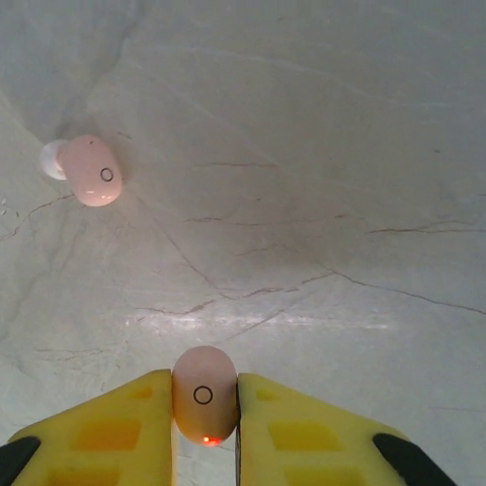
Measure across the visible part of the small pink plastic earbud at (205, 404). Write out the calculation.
True size ≈ 2.1 cm
Opposite edges: (205, 345), (205, 443)
Size in pixels = 443 - 345 = 98 px
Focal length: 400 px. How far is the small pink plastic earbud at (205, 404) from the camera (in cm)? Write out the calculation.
Depth = focal length × true size / size in pixels = 400 × 2.1 / 98 = 8.6 cm
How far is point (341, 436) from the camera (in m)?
0.06
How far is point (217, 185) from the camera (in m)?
0.12
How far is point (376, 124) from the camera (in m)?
0.10
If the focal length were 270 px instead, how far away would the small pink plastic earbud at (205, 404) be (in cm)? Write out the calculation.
Depth = focal length × true size / size in pixels = 270 × 2.1 / 98 = 5.8 cm
